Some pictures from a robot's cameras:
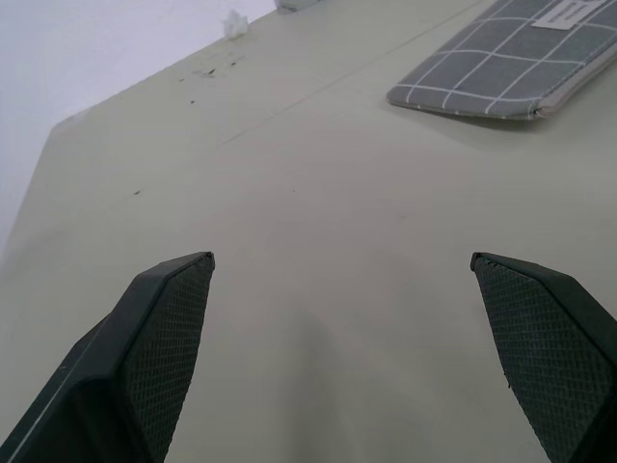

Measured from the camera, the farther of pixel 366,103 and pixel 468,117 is pixel 366,103.
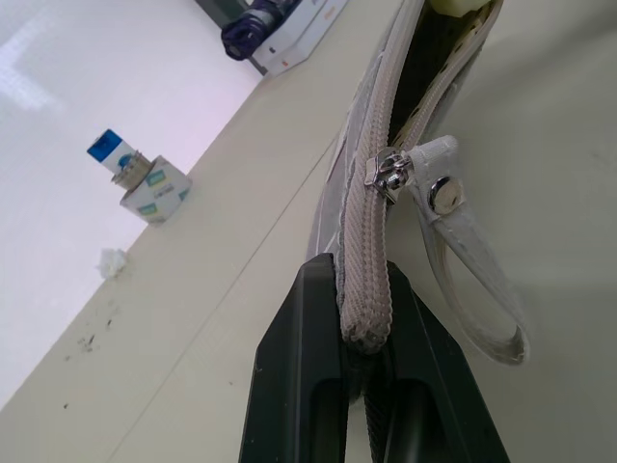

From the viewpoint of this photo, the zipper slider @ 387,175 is 7.1 cm away.
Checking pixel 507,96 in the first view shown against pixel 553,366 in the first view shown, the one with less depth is pixel 553,366 in the first view shown.
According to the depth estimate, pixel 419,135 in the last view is 9.6 cm from the camera.
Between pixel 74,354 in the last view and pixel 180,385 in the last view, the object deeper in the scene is pixel 74,354 in the last view.
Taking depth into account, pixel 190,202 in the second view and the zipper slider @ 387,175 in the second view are 47.3 cm apart.
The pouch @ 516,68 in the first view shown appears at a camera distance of 23.4 cm.
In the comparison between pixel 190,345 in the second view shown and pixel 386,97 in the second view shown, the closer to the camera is pixel 386,97 in the second view shown.
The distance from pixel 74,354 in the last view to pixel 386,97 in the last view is 51.1 cm.
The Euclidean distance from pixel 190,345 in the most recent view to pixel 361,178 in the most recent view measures 23.6 cm.
